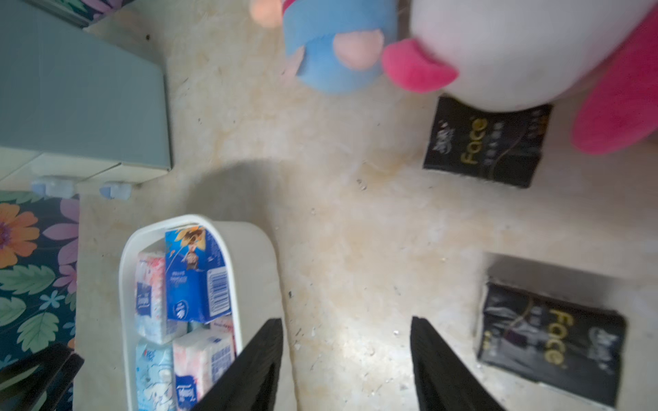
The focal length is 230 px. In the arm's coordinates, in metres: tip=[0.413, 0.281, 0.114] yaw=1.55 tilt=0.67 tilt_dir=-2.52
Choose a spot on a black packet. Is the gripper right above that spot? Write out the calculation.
Black packet: pixel (487, 146)
Spot straight below the gripper: (389, 276)
Gap right in the picture: about 0.065 m
Gap up in the picture: about 0.084 m
Picture right, in the arm's axes = (cos(yaw), sin(yaw)) = (cos(1.55), sin(1.55)) = (0.021, 1.000)
Picture up, in the arm's axes = (-sin(yaw), cos(yaw)) = (-1.000, 0.021)
Move = gap right * picture right + gap up * picture up = 0.065 * (0.021, 1.000) + 0.084 * (-1.000, 0.021) = (-0.083, 0.067) m
New position = tip + move = (0.413, 0.281) + (-0.083, 0.067) = (0.330, 0.348) m
Length of the move = sqrt((-0.083)^2 + 0.067^2) = 0.107 m
Lined up (within 0.02 m)? 0.107 >= 0.02, so no
